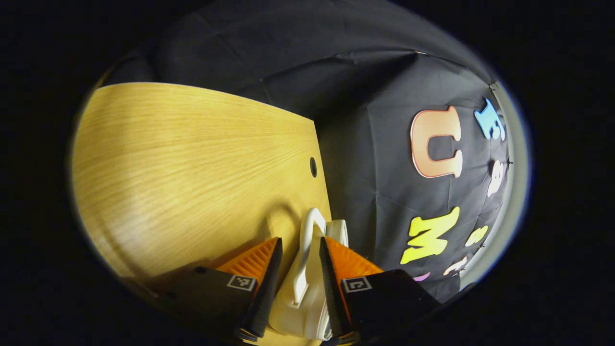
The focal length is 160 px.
Of the wooden table @ [192, 168] and point [358, 103], the one nearer the lens is the wooden table @ [192, 168].
Of the white handle @ [307, 230] and point [293, 98], the one nearer the lens is the white handle @ [307, 230].
Of point [381, 189] and point [262, 204], the one nearer the lens is point [262, 204].
